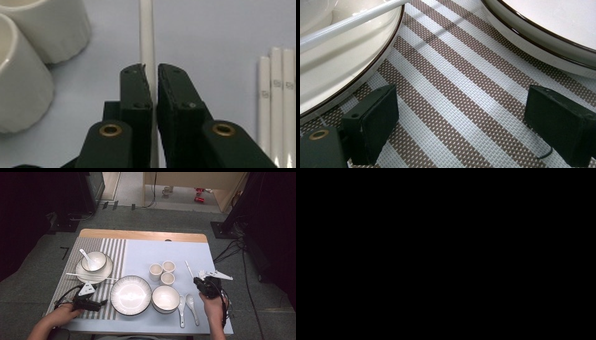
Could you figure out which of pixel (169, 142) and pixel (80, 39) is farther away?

Pixel (80, 39)

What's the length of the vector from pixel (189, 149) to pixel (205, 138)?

9 mm

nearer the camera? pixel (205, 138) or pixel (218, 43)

Pixel (205, 138)

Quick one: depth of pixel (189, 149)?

77 mm

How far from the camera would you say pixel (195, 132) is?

76 mm

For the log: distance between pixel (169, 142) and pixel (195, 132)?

9 mm

